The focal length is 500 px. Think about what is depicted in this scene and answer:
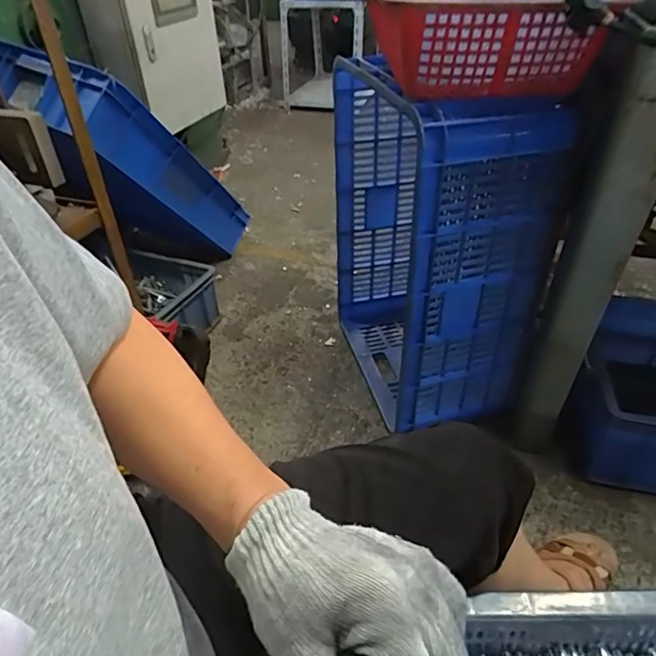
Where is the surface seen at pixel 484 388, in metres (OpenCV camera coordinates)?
(0.288, 0.111, 0.924)

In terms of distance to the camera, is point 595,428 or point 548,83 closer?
point 548,83

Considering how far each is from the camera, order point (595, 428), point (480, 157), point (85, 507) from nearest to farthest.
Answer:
point (85, 507), point (480, 157), point (595, 428)

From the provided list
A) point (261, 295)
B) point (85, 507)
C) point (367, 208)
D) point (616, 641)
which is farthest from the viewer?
point (261, 295)

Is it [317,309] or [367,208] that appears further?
[317,309]

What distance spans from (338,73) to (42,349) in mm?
869

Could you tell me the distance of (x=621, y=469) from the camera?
2.827ft

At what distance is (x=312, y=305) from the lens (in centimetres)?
136.2

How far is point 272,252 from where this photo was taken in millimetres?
1633

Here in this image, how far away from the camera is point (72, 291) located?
10.51 inches

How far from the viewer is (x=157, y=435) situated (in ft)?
0.937

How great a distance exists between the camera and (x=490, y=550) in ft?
1.372

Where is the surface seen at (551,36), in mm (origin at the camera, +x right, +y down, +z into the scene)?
(260, -339, 584)

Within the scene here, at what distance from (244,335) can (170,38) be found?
950 mm

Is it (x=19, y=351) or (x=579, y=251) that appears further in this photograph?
(x=579, y=251)

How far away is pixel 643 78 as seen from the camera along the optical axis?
54.2 centimetres

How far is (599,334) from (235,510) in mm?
1112

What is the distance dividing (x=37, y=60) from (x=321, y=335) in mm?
862

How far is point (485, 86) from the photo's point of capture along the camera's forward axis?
0.643 metres

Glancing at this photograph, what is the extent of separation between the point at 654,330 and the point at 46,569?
121.9 centimetres

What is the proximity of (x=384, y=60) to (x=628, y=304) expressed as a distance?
2.365ft

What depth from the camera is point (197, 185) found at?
132.5 centimetres

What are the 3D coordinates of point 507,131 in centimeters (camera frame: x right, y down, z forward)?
(23.1, -25.3, 64.6)
